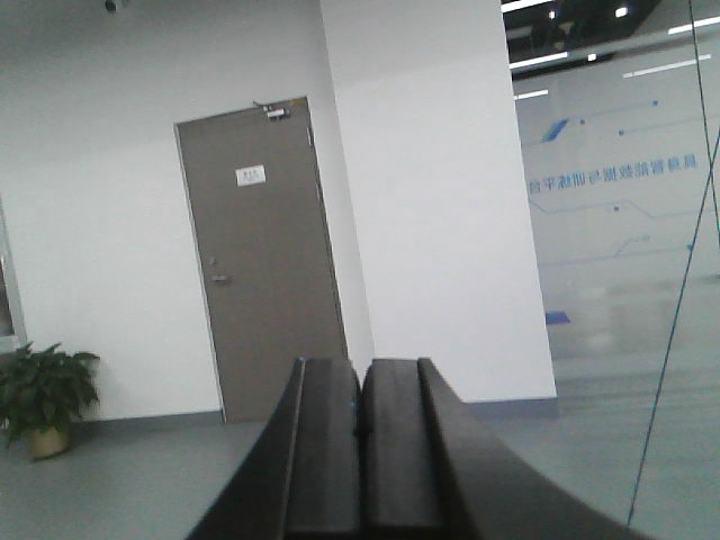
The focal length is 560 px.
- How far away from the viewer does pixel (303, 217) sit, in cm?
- 359.3 cm
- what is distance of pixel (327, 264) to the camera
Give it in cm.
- 357.2 cm
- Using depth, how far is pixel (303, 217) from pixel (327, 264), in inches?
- 13.7 in
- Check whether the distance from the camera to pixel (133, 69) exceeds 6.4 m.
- no
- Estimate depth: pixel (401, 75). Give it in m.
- 3.127 m
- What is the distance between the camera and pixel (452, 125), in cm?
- 307.3 cm
